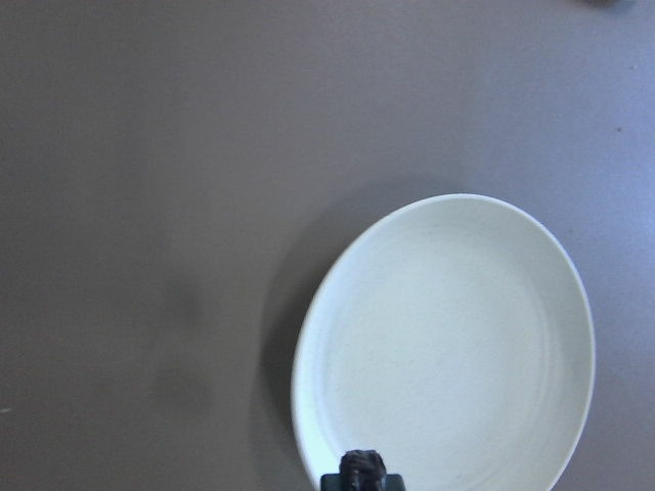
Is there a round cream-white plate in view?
yep
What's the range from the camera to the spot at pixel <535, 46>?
0.325 m
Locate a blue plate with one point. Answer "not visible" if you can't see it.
not visible
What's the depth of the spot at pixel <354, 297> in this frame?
0.263 m
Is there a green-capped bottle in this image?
nope
